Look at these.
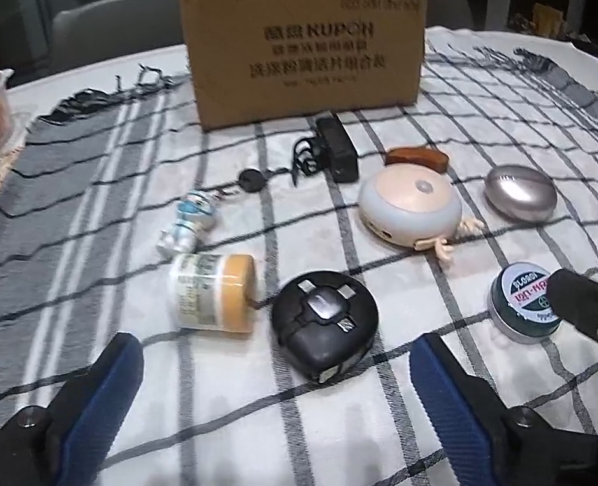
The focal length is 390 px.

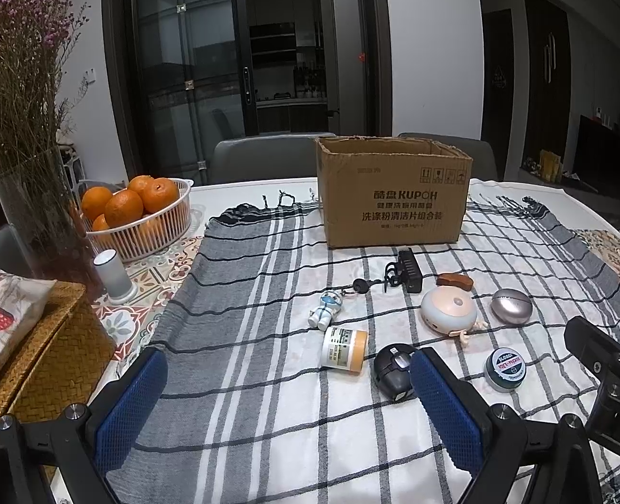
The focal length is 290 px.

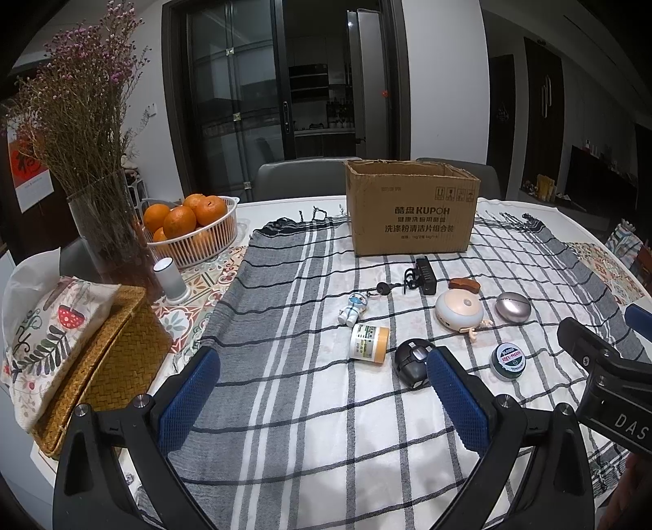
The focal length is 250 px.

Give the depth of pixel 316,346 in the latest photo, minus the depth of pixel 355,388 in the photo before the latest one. 4.2 centimeters
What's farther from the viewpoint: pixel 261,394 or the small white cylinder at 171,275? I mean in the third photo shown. The small white cylinder at 171,275
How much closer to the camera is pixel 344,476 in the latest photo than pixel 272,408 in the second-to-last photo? 6.9 centimeters
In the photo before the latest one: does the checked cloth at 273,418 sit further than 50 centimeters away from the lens Nope
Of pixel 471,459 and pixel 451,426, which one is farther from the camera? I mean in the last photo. Pixel 451,426
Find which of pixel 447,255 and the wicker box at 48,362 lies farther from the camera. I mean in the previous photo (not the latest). Pixel 447,255
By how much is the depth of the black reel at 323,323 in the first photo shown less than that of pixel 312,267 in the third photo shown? 25.4 centimeters
